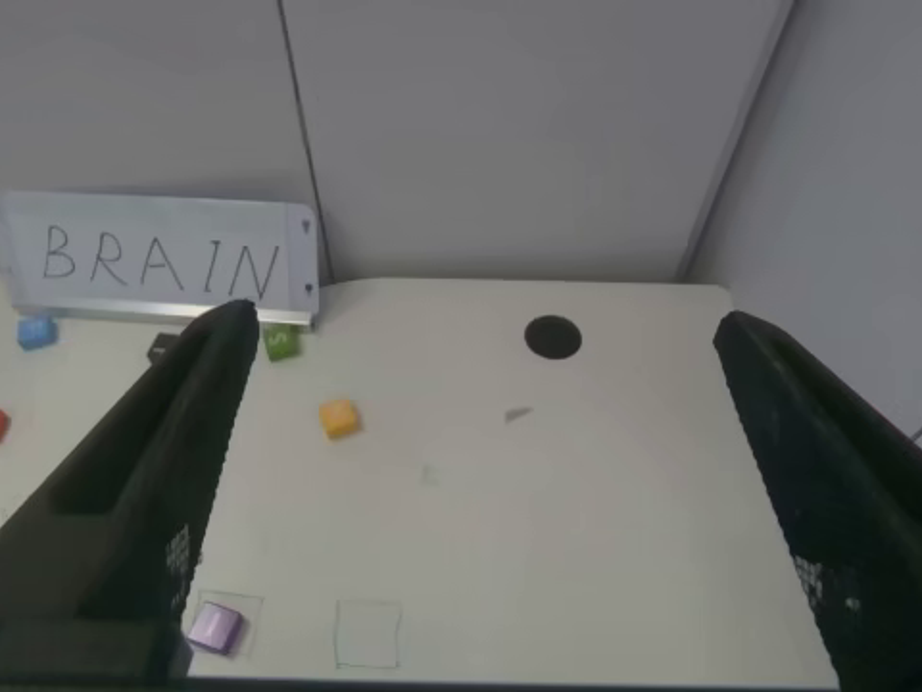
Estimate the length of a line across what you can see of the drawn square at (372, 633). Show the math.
Actual size ~ 4.7 cm
Endpoints: (335, 632), (396, 635)
Size in the image = sqrt((396 - 335)**2 + (635 - 632)**2) = 61 px
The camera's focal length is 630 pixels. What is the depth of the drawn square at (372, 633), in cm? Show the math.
Distance from the camera = focal length * actual size / size in the image = 630 * 4.7 / 61 = 48.5 cm
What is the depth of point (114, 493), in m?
0.082
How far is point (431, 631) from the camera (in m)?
0.471
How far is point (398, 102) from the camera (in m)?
0.555
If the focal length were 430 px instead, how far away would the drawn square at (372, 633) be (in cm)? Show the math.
Distance from the camera = focal length * actual size / size in the image = 430 * 4.7 / 61 = 33.1 cm
